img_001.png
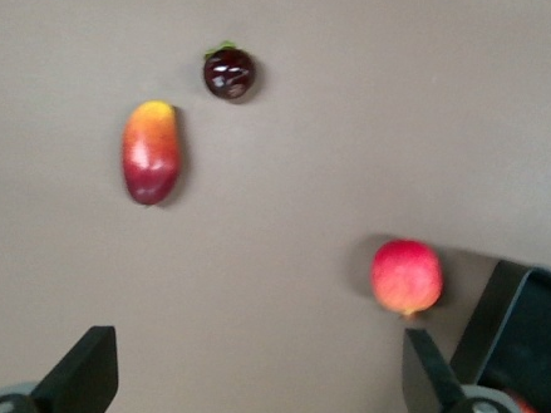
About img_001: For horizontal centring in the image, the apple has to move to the left.
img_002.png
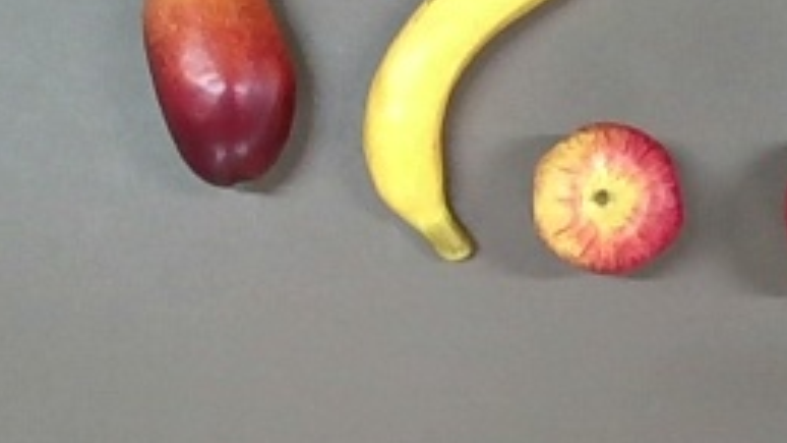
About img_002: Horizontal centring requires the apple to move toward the left.
